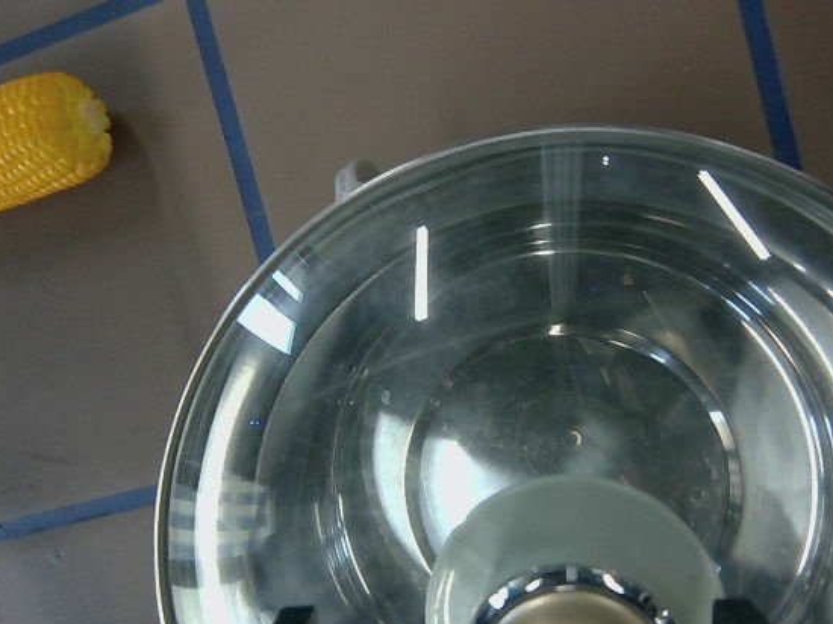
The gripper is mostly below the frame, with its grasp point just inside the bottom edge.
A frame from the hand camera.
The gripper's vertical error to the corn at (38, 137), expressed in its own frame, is 144mm up.
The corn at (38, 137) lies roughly 294mm from the fingertips.
